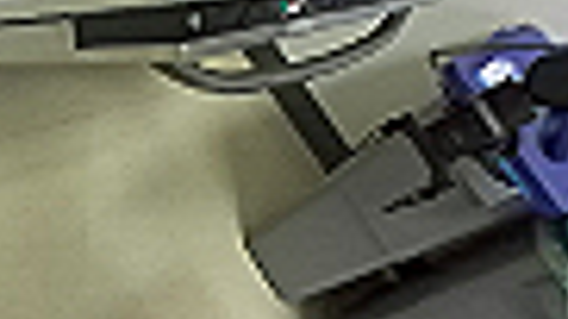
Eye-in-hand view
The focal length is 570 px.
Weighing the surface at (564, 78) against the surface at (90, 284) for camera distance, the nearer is the surface at (564, 78).
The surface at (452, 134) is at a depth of ninety-five centimetres.
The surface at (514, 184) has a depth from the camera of ninety-eight centimetres.
